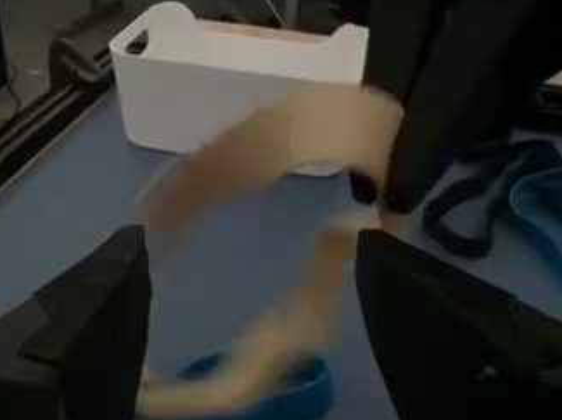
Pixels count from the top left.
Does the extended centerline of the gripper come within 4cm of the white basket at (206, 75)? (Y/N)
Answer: Y
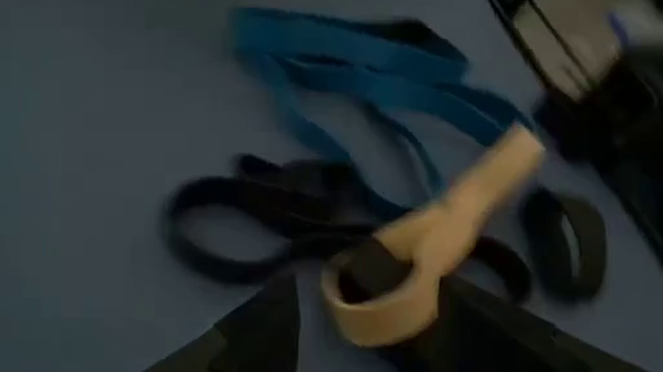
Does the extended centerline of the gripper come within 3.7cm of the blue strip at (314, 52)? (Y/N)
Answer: N
